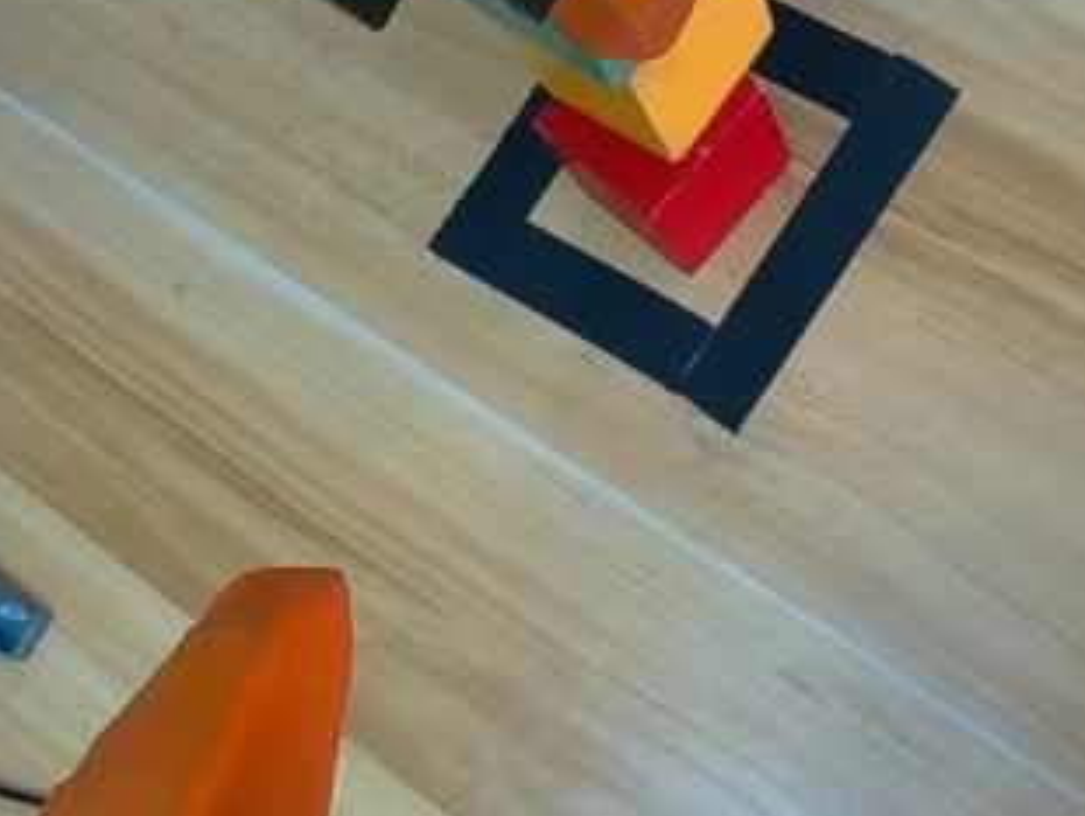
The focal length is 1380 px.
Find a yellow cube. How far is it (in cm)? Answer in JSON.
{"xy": [673, 89], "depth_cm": 28.8}
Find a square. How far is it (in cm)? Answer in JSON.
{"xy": [719, 365], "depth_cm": 34.5}
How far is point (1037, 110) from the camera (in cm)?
33.5
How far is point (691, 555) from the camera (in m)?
0.339
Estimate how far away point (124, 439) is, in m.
0.383
